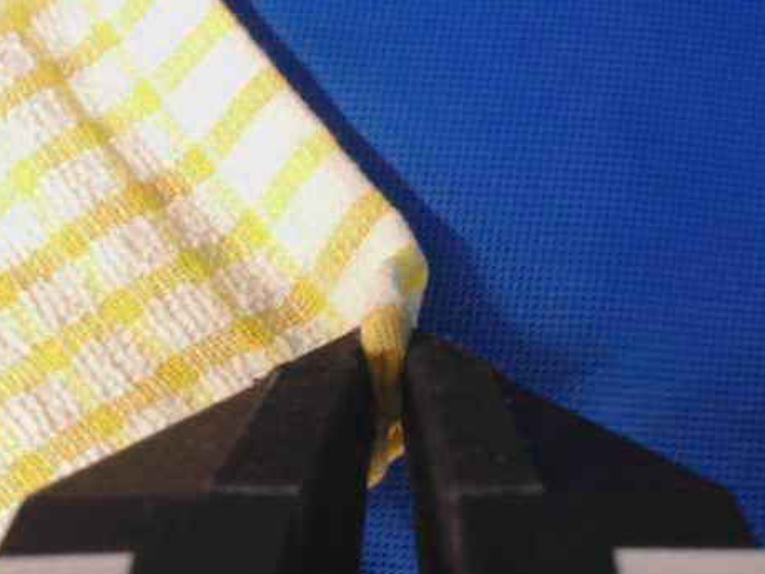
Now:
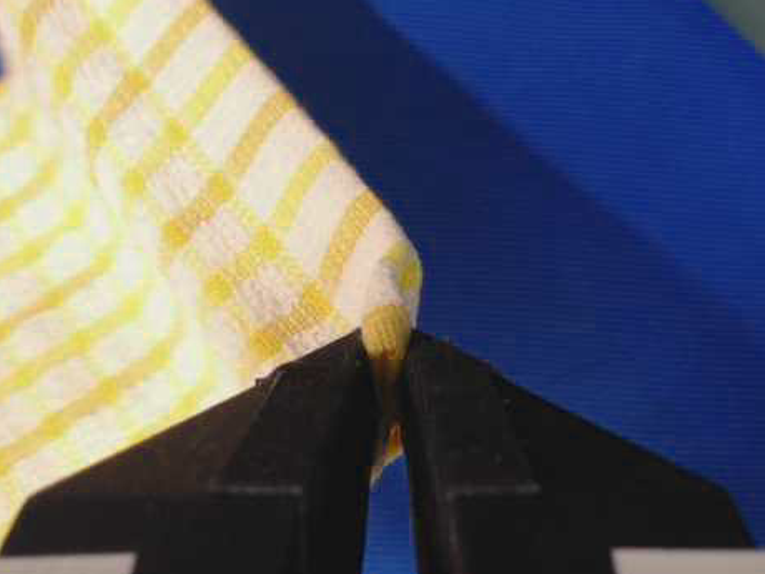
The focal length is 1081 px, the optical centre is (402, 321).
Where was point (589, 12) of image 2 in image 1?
out of view
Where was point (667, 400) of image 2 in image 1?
[634, 420]
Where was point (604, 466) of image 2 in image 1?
on the gripper
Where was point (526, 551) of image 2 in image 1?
on the gripper
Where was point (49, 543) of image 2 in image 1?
on the gripper
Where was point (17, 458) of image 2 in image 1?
out of view
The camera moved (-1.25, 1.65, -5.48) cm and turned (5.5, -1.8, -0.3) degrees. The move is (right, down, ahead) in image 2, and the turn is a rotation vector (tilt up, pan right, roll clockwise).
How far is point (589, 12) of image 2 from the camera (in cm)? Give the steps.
In image 1: out of view, so can't triangulate
Depth ≈ 26.1 cm
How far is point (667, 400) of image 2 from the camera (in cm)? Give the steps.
In image 1: (634, 420)
Lens distortion: small
With the camera's turn undone = (634, 420) rotated by (-5.5, 1.8, 0.3) degrees = (672, 528)
Shift in y = 528 - 400 = 128 px
Pixels from centre = 528 - 321 = 207 px
Depth = (focal length × move down - pixels from centre × move ahead) / shift = (1081 × 1.65 - 207 × (-5.48)) / 128 = (1783.65 - (-1134.36)) / 128 = 2918.01 / 128 = 22.8 cm
